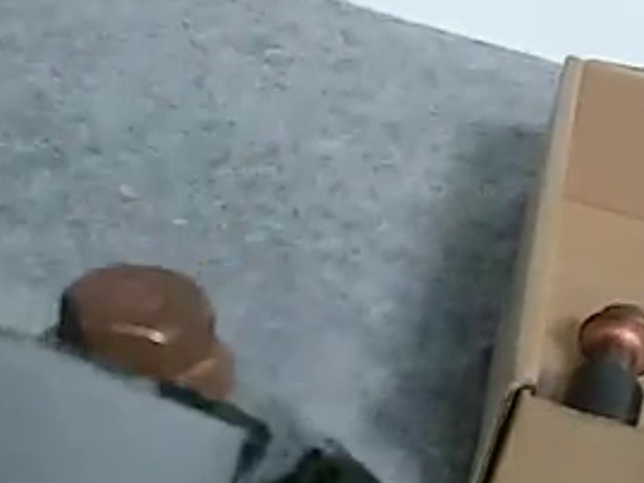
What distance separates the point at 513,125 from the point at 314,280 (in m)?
0.127

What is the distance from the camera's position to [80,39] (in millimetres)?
410

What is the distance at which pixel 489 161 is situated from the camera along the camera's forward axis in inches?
14.97

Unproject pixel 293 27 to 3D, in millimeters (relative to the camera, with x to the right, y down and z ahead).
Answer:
(-12, -88, 443)

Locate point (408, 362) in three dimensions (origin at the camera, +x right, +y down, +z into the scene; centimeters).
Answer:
(2.2, 3.2, 29.2)

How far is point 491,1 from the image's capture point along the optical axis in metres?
0.449

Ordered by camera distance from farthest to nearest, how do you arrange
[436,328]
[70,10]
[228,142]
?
[70,10] > [228,142] > [436,328]

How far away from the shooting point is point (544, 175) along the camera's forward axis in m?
0.281

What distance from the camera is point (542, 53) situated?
0.452m

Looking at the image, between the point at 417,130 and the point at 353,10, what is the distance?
0.096 m

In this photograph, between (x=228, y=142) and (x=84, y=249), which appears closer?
(x=84, y=249)

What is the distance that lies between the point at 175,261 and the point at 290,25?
0.553 ft

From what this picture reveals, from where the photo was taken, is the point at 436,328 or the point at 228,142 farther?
the point at 228,142

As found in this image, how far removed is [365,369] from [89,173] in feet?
0.375

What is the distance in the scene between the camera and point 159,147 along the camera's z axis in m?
0.357

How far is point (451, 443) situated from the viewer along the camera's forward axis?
0.270 metres

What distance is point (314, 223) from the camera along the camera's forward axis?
0.336m

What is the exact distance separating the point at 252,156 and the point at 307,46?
0.088 m

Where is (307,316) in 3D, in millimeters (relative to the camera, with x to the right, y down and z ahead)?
(-4, 21, 300)

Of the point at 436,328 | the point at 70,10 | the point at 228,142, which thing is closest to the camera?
the point at 436,328

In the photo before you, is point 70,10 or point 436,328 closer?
point 436,328

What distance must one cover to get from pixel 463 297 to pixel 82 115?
144 millimetres

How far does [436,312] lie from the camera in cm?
31.0
